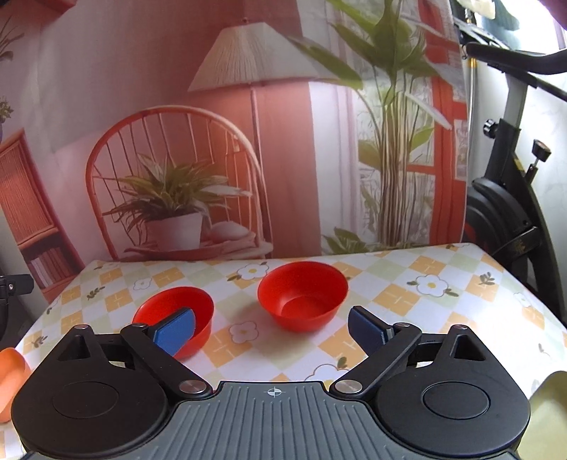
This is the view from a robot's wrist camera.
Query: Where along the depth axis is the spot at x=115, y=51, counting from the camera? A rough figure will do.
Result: 35 cm.
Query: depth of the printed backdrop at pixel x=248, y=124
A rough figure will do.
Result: 47 cm.
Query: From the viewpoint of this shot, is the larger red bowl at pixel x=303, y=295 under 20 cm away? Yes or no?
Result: No.
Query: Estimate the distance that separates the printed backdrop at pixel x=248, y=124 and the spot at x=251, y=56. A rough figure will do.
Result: 14 cm.
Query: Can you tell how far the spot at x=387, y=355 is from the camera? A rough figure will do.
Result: 7 cm.
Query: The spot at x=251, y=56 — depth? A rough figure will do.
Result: 39 cm.
